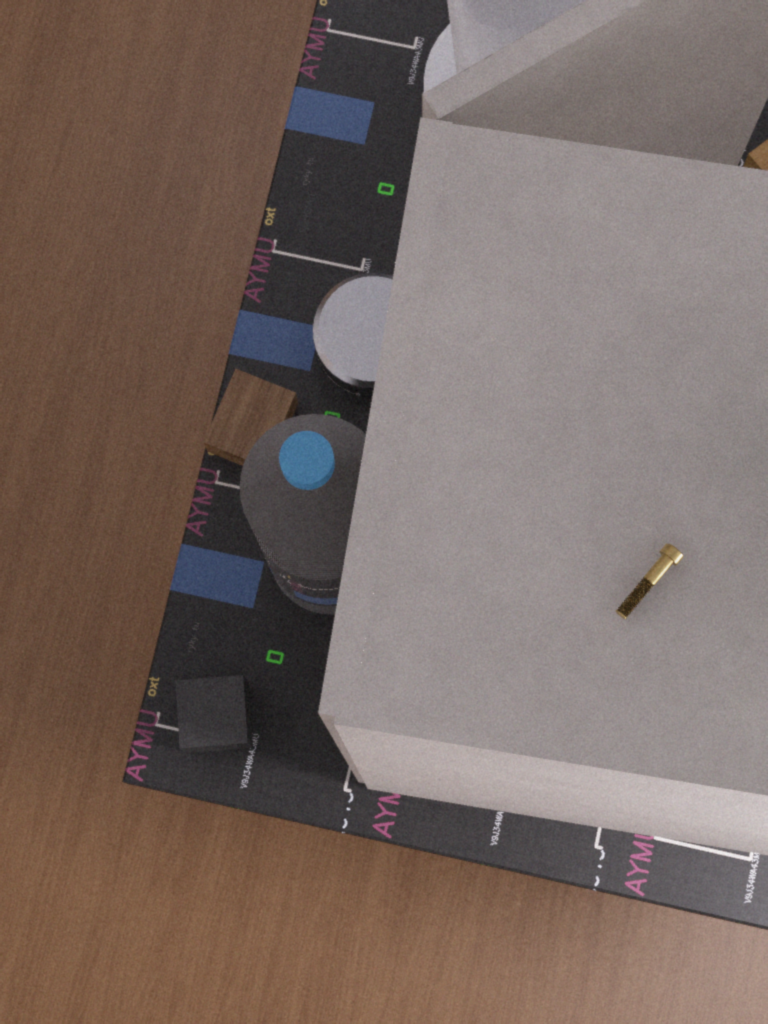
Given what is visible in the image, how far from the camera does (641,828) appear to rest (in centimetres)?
124.6

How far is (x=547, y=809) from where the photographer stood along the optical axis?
1.206 metres

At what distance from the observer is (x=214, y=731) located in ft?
4.263

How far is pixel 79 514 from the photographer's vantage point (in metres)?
2.102

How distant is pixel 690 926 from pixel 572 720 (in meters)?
1.276

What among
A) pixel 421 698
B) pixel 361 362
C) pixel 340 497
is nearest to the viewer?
pixel 421 698

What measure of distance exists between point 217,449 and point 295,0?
101.2 centimetres

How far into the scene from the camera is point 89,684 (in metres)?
2.066

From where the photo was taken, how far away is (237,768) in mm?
1340

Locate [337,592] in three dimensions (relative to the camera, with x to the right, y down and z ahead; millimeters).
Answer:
(-30, 53, 1262)

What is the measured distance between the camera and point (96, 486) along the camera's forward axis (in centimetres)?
210.8

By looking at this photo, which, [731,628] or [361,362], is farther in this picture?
[361,362]

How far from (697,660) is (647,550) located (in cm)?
5.1

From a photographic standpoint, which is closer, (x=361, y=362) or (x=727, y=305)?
(x=727, y=305)

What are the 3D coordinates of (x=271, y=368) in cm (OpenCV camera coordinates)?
(-8.1, -10.4, 139.4)

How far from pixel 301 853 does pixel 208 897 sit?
0.107m

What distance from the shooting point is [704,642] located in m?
0.807

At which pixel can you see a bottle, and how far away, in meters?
(304, 503), 1.091 meters
